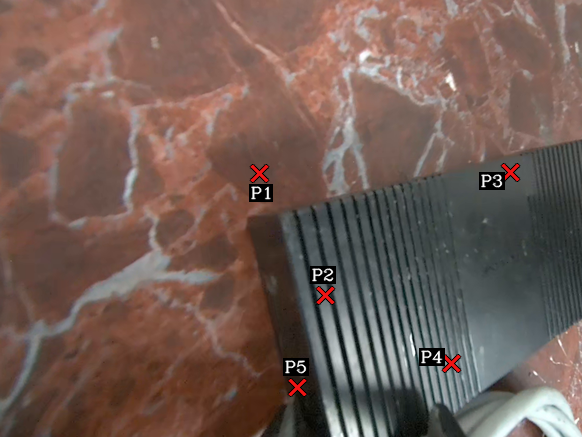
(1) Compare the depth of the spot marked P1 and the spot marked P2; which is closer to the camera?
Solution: the spot marked P2
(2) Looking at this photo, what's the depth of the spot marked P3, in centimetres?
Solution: 10.4 cm
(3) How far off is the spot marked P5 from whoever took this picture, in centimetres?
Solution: 9.6 cm
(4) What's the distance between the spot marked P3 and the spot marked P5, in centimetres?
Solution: 9.2 cm
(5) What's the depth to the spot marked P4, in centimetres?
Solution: 9.3 cm
